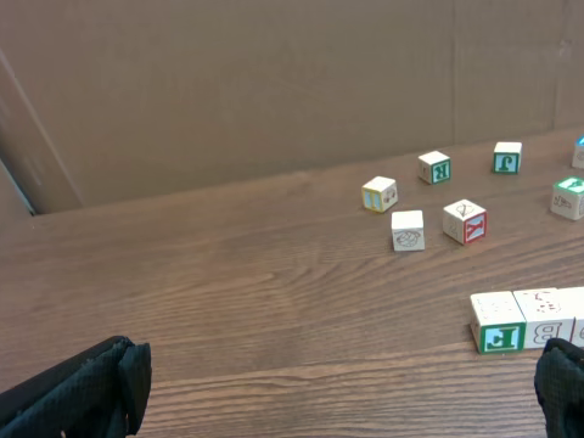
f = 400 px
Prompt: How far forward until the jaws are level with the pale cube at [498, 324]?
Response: 13.6cm

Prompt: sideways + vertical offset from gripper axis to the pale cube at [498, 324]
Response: right: 11.5cm, then down: 10.7cm

